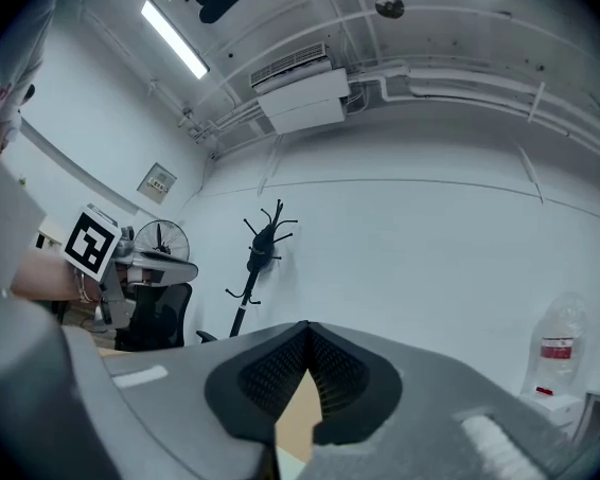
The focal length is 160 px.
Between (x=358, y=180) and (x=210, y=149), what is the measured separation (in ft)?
9.640

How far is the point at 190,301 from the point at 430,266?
2105 mm

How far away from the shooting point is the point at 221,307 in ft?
4.055

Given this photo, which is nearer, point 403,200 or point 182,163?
point 403,200

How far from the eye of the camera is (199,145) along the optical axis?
8.280 feet

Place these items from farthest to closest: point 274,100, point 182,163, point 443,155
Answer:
point 182,163, point 274,100, point 443,155

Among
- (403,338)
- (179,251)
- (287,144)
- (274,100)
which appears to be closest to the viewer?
(403,338)

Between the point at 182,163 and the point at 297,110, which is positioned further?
the point at 182,163

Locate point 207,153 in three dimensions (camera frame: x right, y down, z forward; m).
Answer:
(-1.799, -1.683, 2.674)

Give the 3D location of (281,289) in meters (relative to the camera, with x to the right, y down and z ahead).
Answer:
(-0.129, 0.340, 1.062)

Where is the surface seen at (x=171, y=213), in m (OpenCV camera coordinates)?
(-2.157, -0.454, 2.284)

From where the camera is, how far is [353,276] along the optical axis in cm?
88.8

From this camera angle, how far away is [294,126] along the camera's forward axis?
5.194 feet

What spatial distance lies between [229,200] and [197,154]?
162.0cm

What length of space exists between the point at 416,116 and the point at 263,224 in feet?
6.372

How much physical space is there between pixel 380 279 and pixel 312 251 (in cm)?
47.2

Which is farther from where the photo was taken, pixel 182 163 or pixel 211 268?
pixel 182 163

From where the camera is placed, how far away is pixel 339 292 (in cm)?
88.2

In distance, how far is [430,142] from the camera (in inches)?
39.83

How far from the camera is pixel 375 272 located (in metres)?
0.837

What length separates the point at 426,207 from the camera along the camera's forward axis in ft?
2.768

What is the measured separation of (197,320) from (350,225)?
1.614 metres

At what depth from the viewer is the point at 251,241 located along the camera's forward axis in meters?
1.401
